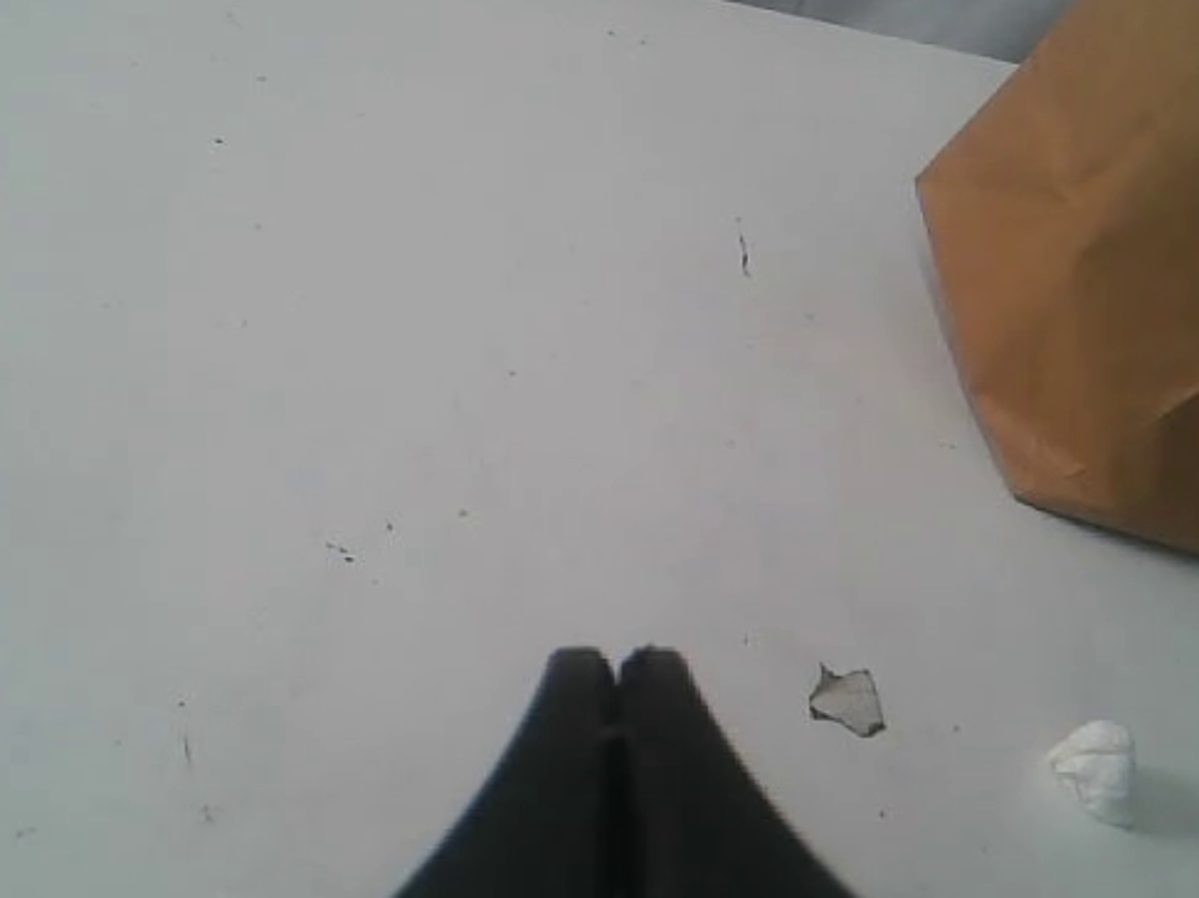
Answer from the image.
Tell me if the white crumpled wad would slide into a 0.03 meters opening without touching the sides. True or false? true
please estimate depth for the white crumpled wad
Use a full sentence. The camera sees the white crumpled wad at a depth of 0.305 meters.
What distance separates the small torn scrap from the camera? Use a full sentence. The camera is separated from the small torn scrap by 0.319 meters.
